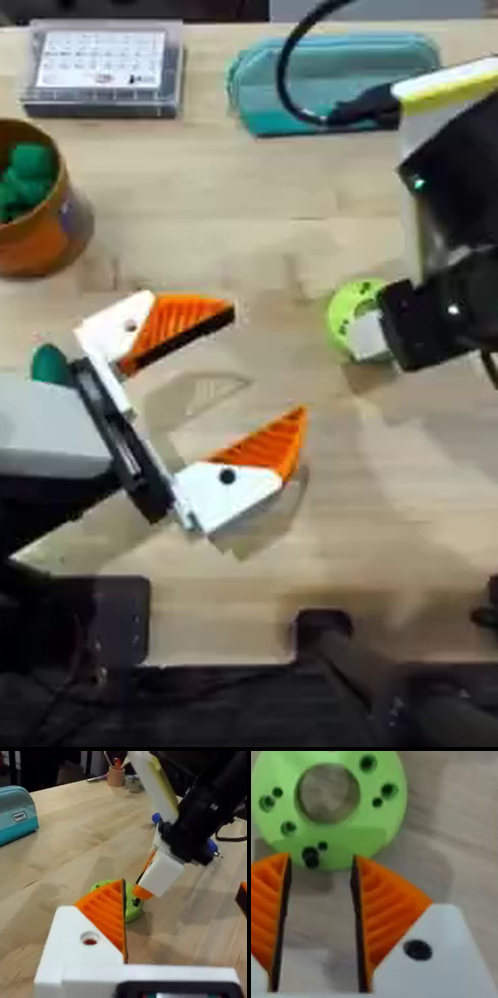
Q: Depth estimate for the spot at pixel [299, 854], please. Report lengths in cm.
A: 22.8 centimeters
Q: How far back from the lens is the vegetable at [328, 788]? Report lengths in cm.
A: 23.5 centimeters
Q: What depth does the camera see the spot at pixel [429, 875] at? Report lengths in cm.
A: 26.4 centimeters
Q: Is the spot at pixel [494, 849] set back farther from the camera than the spot at pixel [300, 773]? Reply YES or NO.
A: YES
